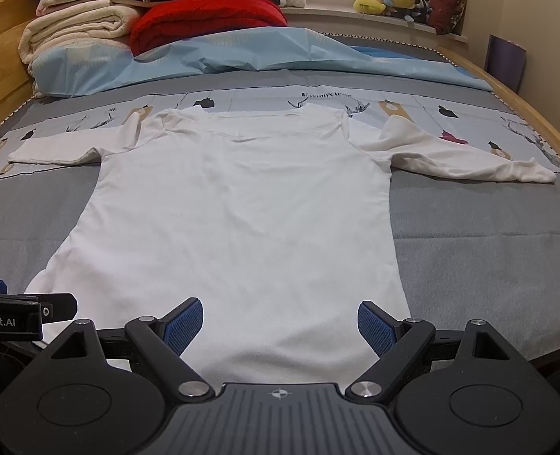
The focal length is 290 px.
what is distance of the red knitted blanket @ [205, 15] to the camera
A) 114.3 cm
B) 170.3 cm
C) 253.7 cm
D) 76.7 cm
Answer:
D)
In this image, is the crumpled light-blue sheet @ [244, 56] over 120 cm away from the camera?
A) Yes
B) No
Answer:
B)
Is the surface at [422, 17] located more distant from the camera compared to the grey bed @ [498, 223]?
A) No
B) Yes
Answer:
B)
